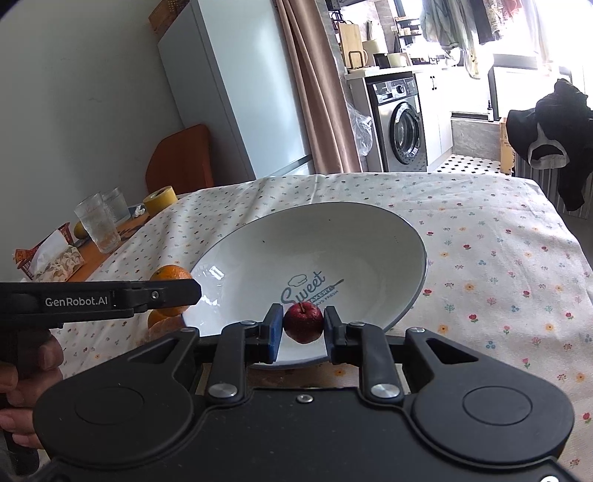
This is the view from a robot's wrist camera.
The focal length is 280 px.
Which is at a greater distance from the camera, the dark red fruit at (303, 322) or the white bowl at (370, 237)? The white bowl.
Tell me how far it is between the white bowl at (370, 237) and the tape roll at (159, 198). 19.6 inches.
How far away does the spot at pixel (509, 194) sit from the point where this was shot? 11.3 inches.
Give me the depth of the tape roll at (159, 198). 21.8 inches.
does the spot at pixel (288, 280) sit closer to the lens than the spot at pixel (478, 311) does No.
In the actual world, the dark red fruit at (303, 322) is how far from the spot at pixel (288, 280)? 5.4 inches.
